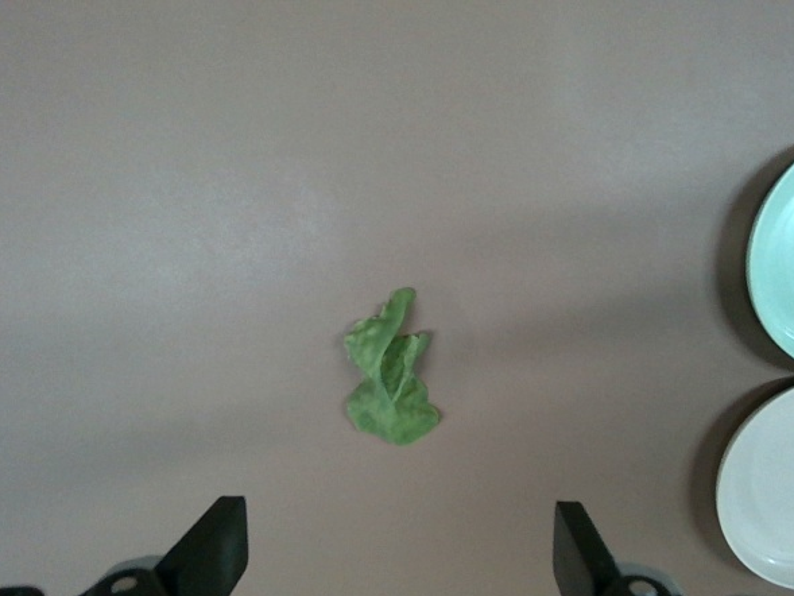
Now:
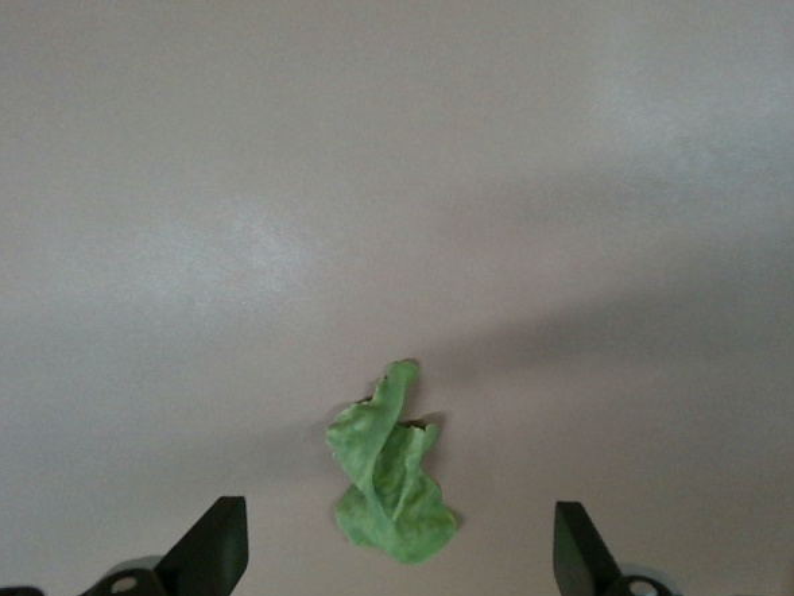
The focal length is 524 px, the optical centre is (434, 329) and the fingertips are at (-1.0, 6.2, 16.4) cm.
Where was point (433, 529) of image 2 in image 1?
[421, 415]
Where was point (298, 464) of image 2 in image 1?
[321, 365]
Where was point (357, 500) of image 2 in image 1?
[366, 390]
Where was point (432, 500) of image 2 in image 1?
[420, 397]
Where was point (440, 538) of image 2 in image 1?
[426, 423]
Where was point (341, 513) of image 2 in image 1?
[352, 402]
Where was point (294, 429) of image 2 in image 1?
[319, 337]
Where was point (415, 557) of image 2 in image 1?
[407, 437]
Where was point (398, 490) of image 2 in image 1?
[397, 380]
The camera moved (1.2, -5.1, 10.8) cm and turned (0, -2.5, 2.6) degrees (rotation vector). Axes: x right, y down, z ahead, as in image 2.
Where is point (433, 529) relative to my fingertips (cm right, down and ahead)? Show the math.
Match in image 1: (421, 415)
Lens distortion: small
With the camera's turn undone = (421, 415) rotated by (0, 2.5, -2.6) degrees = (448, 415)
Parallax in y = 415 − 529 = -114 px
Pixels from centre = 415 − 329 = 86 px
Depth = (focal length × move down − pixels from centre × move ahead) / parallax = (524 × (-5.1) − 86 × 10.8) / (-114) = (-2672.4 − 928.8) / (-114) = -3601.2 / (-114) = 31.6 cm
Right of the camera = (x − centre x) × depth / focal length = (433 − 434) × 31.6 / 524 = -0.1 cm
Down from the camera = (y − centre y) × depth / focal length = (529 − 329) × 31.6 / 524 = 12.1 cm
Offset = (right, down, depth) − fingertips = (-0.1, 12.1, 31.6) − (-1.0, 6.2, 16.4) = (0.9, 5.9, 15.2) cm
Would closing now pinch that exact spot? no
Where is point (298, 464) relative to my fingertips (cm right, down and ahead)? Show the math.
Match in image 1: (321, 365)
Lens distortion: small
With the camera's turn undone = (321, 365) rotated by (0, 2.5, -2.6) degrees = (346, 369)
Parallax in y = 369 − 464 = -95 px
Pixels from centre = 369 − 329 = 40 px
Depth = (focal length × move down − pixels from centre × move ahead) / parallax = (524 × (-5.1) − 40 × 10.8) / (-95) = (-2672.4 − 432) / (-95) = -3104.4 / (-95) = 32.7 cm
Right of the camera = (x − centre x) × depth / focal length = (298 − 434) × 32.7 / 524 = -8.5 cm
Down from the camera = (y − centre y) × depth / focal length = (464 − 329) × 32.7 / 524 = 8.4 cm
Offset = (right, down, depth) − fingertips = (-8.5, 8.4, 32.7) − (-1.0, 6.2, 16.4) = (-7.5, 2.2, 16.3) cm
Would closing now pinch that exact spot? no
